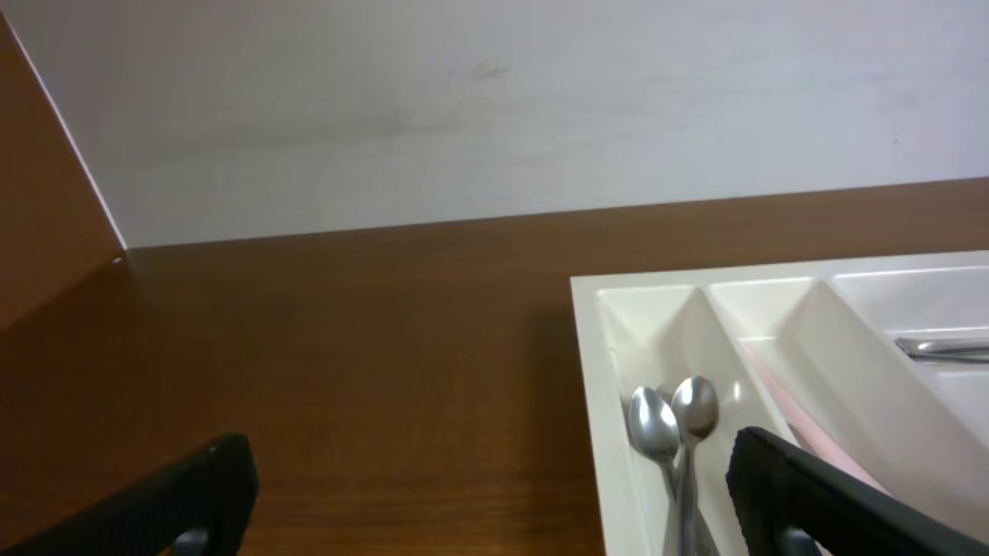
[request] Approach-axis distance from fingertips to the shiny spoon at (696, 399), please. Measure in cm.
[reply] 17
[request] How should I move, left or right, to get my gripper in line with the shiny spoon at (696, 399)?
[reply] right
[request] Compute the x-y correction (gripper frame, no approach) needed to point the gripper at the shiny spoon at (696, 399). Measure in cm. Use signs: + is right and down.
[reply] 12, 12
